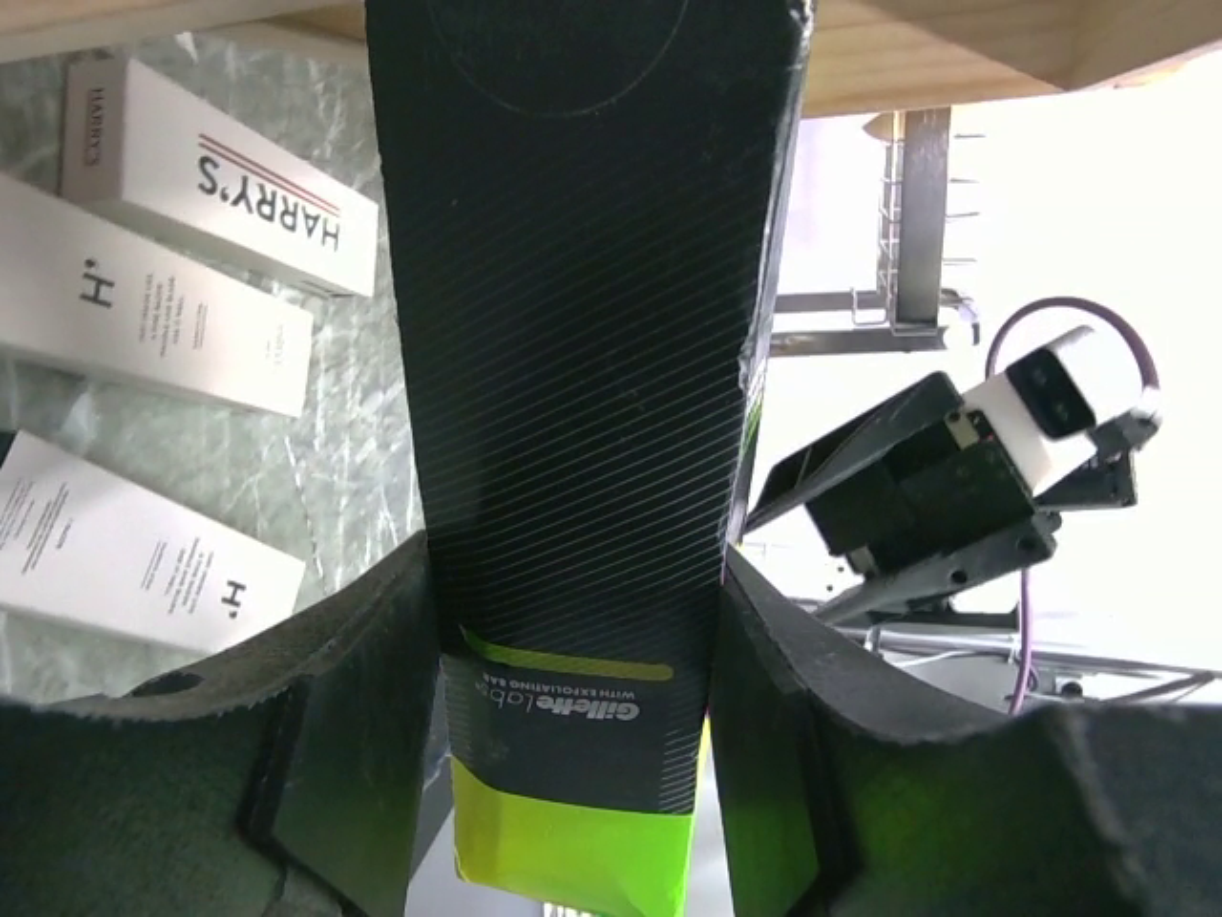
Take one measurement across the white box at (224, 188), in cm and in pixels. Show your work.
Physical size ≈ 16.6 cm
Edges: (66, 113), (375, 260)
Size in pixels = √((375 − 66)² + (260 − 113)²) = 342 px
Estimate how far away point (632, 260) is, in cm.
9.5
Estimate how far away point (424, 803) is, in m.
0.572
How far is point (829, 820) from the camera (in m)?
0.065
